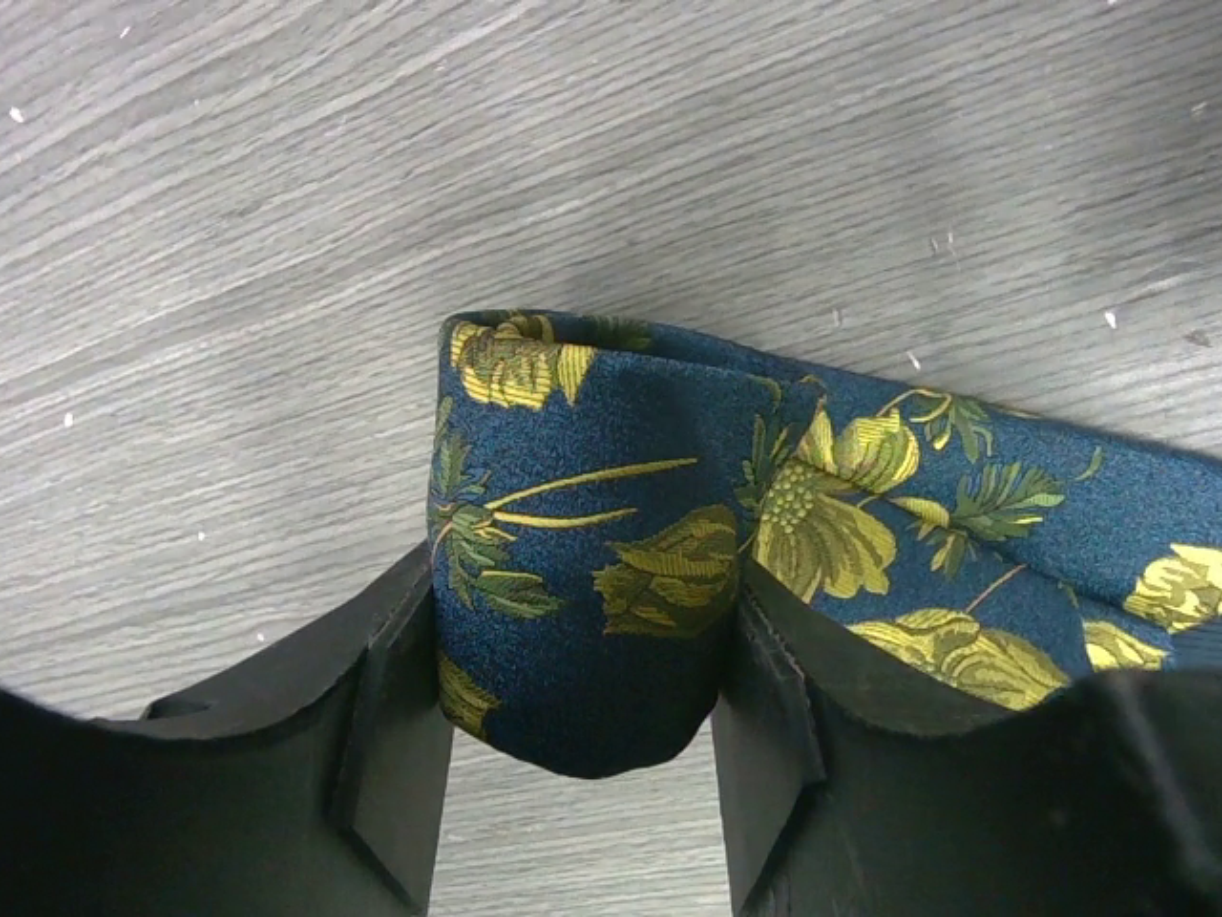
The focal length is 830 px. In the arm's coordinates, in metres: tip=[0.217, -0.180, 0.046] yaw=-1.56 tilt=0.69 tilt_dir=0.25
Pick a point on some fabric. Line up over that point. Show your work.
Fabric: pixel (1012, 543)
Spot straight below the gripper: (579, 562)
Offset right in the image ≈ 0.080 m
Offset up in the image ≈ 0.000 m
Image right, in the arm's axes = (cos(yaw), sin(yaw)) = (cos(-1.56), sin(-1.56)) = (0.011, -1.000)
Image up, in the arm's axes = (-sin(yaw), cos(yaw)) = (1.000, 0.011)
Move = offset right × image right + offset up × image up = 0.080 × (0.011, -1.000) + 0.000 × (1.000, 0.011) = (0.001, -0.080) m
New position = tip + move = (0.217, -0.180) + (0.001, -0.080) = (0.218, -0.260) m
Distance to move = √(0.001² + (-0.080)²) = 0.080 m
Lined up before the move (within 0.02 m)? 0.080 ≥ 0.02, so no
